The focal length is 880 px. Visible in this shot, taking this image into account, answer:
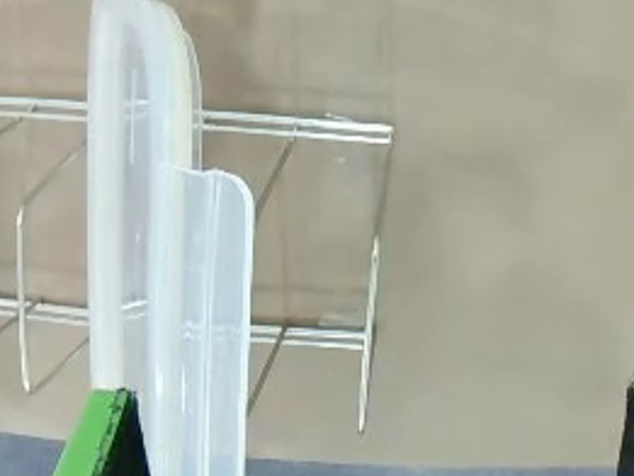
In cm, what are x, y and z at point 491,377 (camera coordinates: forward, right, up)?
(37.4, 7.5, -6.1)

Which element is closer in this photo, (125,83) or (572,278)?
(125,83)

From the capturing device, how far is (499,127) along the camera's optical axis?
33.4cm

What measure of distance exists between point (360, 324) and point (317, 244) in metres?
0.040

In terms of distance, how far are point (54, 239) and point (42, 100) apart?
0.061m

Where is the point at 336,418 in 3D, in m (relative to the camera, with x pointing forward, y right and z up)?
(0.386, 0.008, -0.081)

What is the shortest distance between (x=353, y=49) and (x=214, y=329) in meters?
0.162

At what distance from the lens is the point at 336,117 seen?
340 millimetres

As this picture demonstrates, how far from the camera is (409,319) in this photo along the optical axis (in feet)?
1.204

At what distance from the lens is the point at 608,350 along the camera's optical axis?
0.364m

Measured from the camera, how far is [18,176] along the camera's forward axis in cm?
36.2

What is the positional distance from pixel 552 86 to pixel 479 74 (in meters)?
0.029

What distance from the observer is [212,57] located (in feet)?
1.104

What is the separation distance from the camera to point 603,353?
36.5 cm

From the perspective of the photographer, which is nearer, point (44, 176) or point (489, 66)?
point (489, 66)

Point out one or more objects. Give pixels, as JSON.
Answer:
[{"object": "wire rack", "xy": [312, 127]}]

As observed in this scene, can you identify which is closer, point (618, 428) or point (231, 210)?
point (231, 210)

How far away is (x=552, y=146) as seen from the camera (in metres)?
0.335
